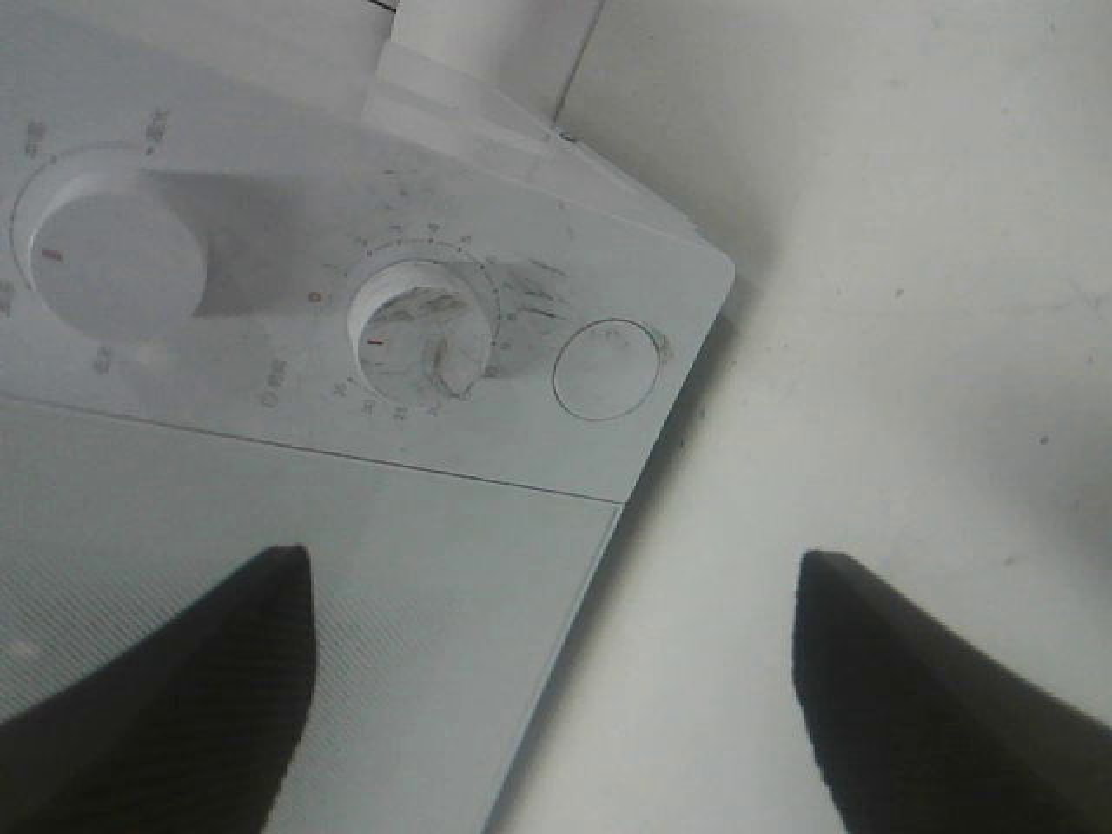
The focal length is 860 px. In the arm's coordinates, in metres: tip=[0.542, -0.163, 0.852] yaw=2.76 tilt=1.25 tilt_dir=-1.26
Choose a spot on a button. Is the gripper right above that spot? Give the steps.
Button: pixel (603, 369)
Spot straight below the gripper: (1075, 667)
Gap right in the image ~ -0.097 m
Gap up in the image ~ 0.098 m
Image right, in the arm's axes = (cos(yaw), sin(yaw)) = (cos(2.76), sin(2.76)) = (-0.928, 0.372)
Image up, in the arm's axes = (-sin(yaw), cos(yaw)) = (-0.372, -0.928)
Move = gap right * image right + gap up * image up = -0.097 * (-0.928, 0.372) + 0.098 * (-0.372, -0.928) = (0.054, -0.127) m
New position = tip + move = (0.542, -0.163) + (0.054, -0.127) = (0.596, -0.290) m
Length of the move = sqrt(0.054**2 + (-0.127)**2) = 0.138 m
Lined up (within 0.02 m)? 0.138 >= 0.02, so no
